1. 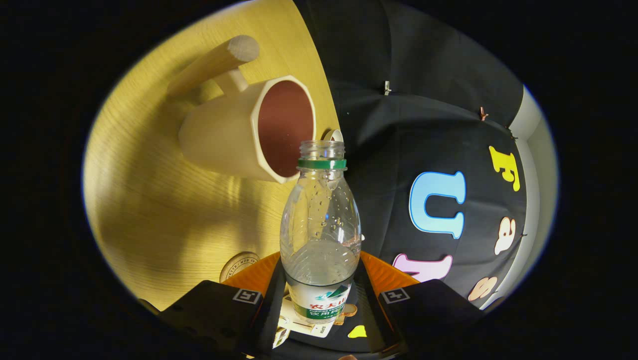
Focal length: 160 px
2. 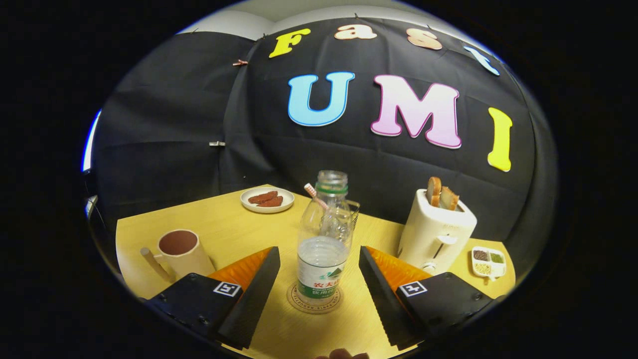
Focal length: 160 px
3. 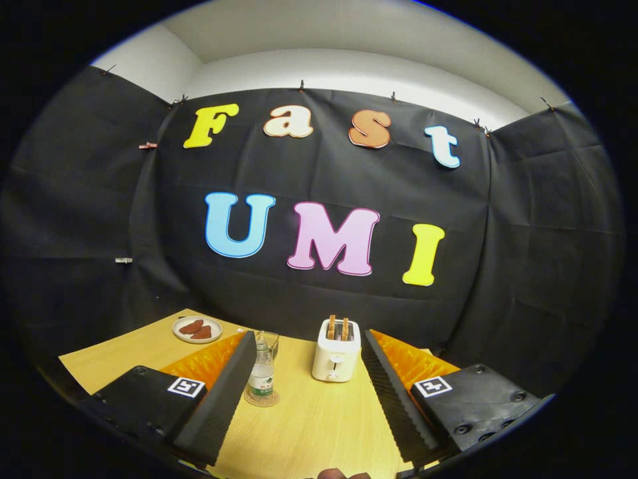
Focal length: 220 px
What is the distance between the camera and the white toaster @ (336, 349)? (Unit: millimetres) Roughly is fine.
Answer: 499 millimetres.
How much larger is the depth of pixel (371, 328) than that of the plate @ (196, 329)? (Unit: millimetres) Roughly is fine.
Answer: 149 millimetres.
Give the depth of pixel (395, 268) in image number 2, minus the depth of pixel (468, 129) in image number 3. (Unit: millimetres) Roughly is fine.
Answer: -713 millimetres.
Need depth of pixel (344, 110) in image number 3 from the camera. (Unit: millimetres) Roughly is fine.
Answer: 846 millimetres.
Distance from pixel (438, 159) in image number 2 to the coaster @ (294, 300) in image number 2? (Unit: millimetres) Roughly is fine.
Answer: 593 millimetres.
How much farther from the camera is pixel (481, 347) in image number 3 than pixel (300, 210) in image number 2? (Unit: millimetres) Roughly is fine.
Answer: 127 millimetres.
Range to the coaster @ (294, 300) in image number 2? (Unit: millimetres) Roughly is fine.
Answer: 197 millimetres.
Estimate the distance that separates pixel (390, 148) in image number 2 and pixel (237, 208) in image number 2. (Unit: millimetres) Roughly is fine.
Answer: 596 millimetres.
